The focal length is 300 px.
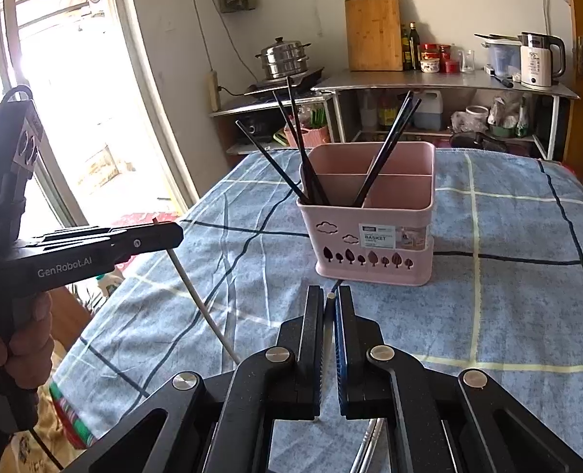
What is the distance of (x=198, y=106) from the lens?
58.50 inches

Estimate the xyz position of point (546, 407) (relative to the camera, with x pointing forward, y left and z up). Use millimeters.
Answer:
(160, -223, -163)

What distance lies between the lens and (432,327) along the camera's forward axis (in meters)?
0.276

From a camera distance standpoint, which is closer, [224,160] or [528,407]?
[528,407]

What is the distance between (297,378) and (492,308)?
0.292m

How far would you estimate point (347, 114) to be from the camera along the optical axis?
137.8 centimetres

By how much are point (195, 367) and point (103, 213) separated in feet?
10.130

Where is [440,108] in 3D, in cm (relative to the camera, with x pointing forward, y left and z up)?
(129.8, -75.8, 66.4)

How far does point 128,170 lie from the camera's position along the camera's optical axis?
11.620 feet

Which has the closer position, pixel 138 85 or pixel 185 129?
pixel 138 85

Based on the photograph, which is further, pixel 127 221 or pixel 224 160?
pixel 127 221

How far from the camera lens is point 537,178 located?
1.306 ft

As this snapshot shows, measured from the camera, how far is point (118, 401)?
0.952 ft

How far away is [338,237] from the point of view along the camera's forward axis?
0.334 meters

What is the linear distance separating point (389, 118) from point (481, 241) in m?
1.328

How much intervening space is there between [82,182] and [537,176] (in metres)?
4.413

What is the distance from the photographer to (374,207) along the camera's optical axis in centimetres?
33.1

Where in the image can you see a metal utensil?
(352, 469)
